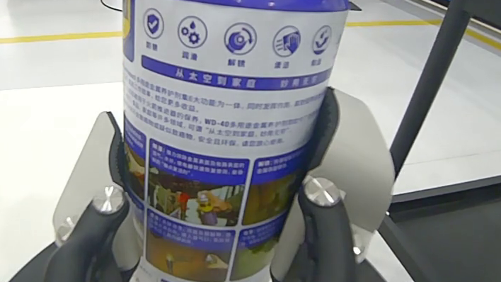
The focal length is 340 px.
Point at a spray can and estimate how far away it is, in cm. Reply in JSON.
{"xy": [235, 7], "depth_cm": 6.9}
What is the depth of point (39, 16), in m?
2.37
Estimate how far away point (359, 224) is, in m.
0.08
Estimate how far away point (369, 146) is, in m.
0.08
